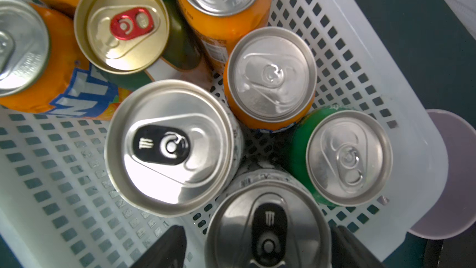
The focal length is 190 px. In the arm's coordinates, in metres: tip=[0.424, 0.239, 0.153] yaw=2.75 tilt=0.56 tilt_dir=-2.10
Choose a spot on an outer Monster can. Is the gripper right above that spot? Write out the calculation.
Outer Monster can: pixel (267, 245)
Where the gripper would land: (254, 238)
Offset right in the image ≈ 0.004 m
Offset up in the image ≈ 0.004 m
Image right, in the arm's axes = (cos(yaw), sin(yaw)) = (cos(2.75), sin(2.75)) = (-0.924, 0.382)
Image up, in the arm's axes = (-sin(yaw), cos(yaw)) = (-0.382, -0.924)
Move = offset right · image right + offset up · image up = 0.004 · (-0.924, 0.382) + 0.004 · (-0.382, -0.924) = (-0.005, -0.002) m
New position = tip + move = (0.424, 0.239) + (-0.005, -0.002) = (0.419, 0.237) m
Distance to move = √((-0.005)² + (-0.002)²) = 0.005 m
Lined up (within 0.02 m)? 0.005 < 0.02, so yes
